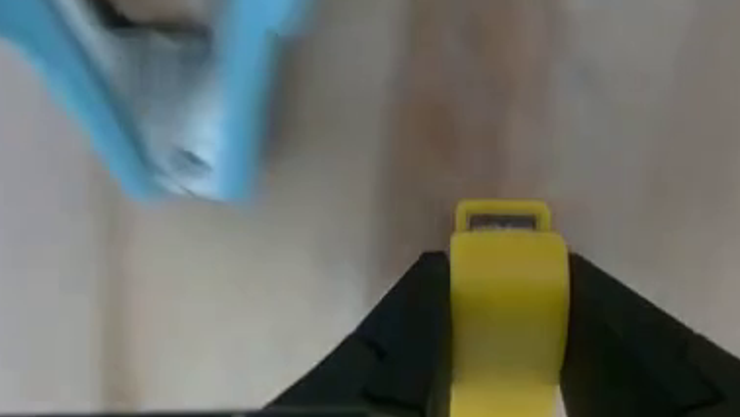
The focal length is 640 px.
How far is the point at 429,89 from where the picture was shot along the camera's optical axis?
10.1 cm

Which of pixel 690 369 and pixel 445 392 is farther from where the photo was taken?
pixel 445 392

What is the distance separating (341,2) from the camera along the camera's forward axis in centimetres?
9.7

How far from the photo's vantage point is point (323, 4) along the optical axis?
97 millimetres

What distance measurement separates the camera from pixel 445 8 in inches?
3.78

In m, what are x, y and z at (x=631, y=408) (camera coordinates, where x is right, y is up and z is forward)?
(0.030, -0.023, 0.071)

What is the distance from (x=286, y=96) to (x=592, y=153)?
2.02 inches

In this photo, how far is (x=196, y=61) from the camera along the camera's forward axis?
0.084 m

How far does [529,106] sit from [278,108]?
41mm

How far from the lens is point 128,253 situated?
0.378 ft

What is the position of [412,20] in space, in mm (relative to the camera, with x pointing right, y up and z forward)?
(7, 29, 97)

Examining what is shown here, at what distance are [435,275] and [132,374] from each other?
0.064 meters

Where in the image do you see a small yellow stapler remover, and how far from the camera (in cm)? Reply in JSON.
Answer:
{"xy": [508, 320], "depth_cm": 8.9}

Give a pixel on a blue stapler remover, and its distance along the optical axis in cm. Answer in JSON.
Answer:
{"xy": [143, 2], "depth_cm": 9.9}

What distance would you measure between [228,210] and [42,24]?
4.1cm

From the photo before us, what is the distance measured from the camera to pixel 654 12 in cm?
9.4

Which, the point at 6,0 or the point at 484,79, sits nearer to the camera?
the point at 6,0

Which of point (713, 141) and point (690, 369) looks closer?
point (690, 369)

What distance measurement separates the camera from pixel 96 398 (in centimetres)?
12.7
